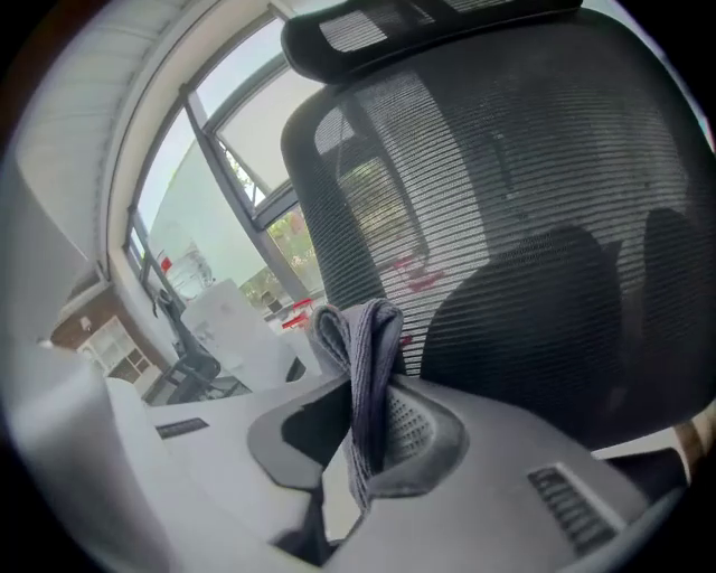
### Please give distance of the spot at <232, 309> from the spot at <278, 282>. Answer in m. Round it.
The distance separating the spot at <232, 309> and the spot at <278, 282> is roughly 0.53 m.

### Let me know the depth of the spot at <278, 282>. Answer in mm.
The distance from the camera to the spot at <278, 282> is 1313 mm.

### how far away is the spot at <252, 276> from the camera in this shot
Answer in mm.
The camera sees the spot at <252, 276> at a depth of 1309 mm.

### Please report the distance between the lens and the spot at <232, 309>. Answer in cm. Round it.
Measured from the camera, the spot at <232, 309> is 81 cm away.

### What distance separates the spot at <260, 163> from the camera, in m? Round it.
In camera coordinates, the spot at <260, 163> has a depth of 0.93 m.

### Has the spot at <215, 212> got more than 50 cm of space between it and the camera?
yes

